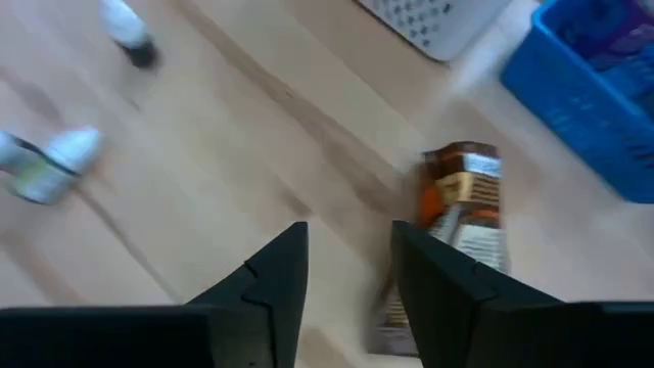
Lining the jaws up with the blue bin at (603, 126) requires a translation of sixteen centimetres to the right and two centimetres up.
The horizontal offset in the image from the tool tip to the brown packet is six centimetres to the right.
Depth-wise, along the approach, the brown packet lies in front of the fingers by seven centimetres.
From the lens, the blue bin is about twenty centimetres away.
